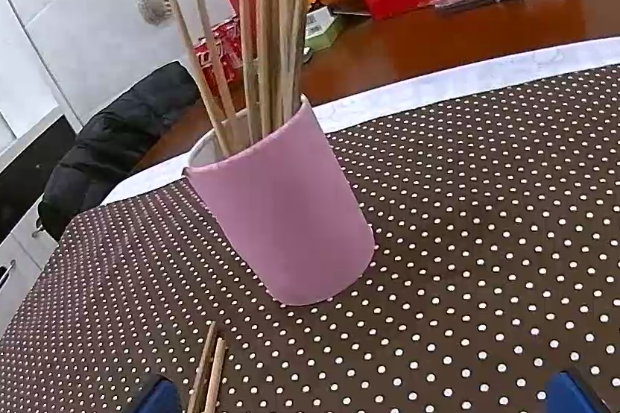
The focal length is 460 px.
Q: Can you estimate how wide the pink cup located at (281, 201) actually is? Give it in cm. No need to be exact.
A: approx. 8 cm
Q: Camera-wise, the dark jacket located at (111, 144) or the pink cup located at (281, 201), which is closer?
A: the pink cup
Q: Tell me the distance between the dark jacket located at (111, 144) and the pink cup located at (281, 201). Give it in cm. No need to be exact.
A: approx. 70 cm
